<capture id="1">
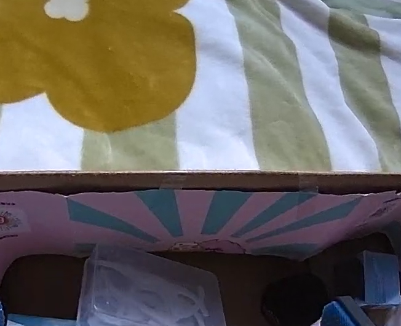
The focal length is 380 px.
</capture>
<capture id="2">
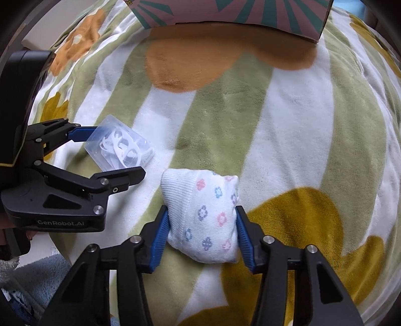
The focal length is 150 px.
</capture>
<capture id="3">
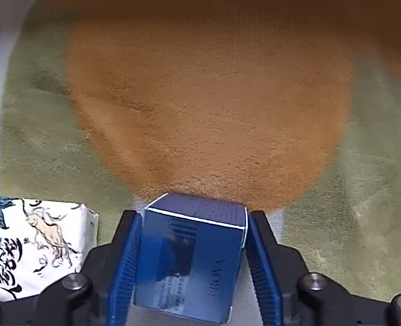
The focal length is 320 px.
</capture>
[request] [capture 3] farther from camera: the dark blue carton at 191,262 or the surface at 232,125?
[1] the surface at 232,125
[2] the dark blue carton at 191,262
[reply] 1
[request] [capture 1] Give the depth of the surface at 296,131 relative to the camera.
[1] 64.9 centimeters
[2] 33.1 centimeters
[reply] 2
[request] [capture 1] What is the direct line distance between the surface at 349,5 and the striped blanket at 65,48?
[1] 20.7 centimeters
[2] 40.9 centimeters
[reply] 2
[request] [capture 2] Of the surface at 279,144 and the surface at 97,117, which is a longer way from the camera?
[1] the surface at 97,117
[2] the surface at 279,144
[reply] 1
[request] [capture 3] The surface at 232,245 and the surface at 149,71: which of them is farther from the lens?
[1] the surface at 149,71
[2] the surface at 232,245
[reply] 1
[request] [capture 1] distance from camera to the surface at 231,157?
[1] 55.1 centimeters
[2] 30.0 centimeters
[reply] 2
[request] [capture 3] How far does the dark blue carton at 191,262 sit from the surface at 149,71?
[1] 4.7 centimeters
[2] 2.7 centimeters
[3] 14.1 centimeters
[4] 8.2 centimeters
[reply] 4
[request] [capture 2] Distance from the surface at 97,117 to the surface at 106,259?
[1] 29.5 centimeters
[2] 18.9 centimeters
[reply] 2
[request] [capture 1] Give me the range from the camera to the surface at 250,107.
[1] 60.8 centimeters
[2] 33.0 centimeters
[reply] 2
